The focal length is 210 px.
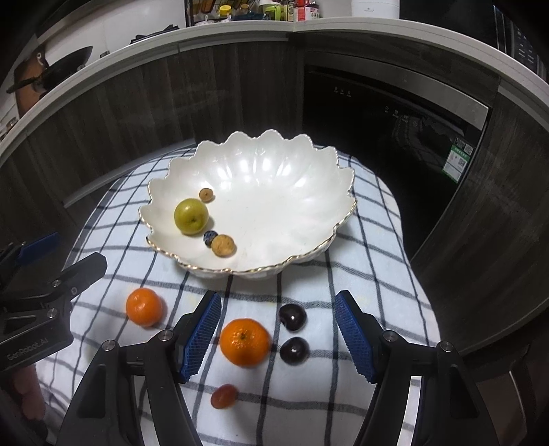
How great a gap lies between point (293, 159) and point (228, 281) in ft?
0.731

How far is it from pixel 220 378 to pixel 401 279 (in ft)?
0.751

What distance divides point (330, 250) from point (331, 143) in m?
0.511

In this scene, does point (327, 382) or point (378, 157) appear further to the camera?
point (378, 157)

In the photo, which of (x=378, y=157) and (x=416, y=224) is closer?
(x=416, y=224)

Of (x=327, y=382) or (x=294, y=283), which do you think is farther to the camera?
(x=294, y=283)

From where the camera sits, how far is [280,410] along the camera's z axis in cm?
14.4

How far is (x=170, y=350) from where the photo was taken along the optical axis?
2.63 inches

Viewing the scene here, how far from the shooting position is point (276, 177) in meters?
0.347

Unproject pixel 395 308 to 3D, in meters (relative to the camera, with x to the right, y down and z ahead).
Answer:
(0.130, 0.079, 0.199)

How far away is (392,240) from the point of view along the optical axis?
0.262m

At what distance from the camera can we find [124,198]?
1.133ft

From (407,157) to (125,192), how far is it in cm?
63.1

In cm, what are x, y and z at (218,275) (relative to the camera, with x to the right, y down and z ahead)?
(-5.5, 3.6, 19.0)

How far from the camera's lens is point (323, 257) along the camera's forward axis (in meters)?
0.253

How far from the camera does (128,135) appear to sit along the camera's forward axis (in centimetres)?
49.2

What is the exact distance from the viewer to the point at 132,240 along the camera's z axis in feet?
0.915
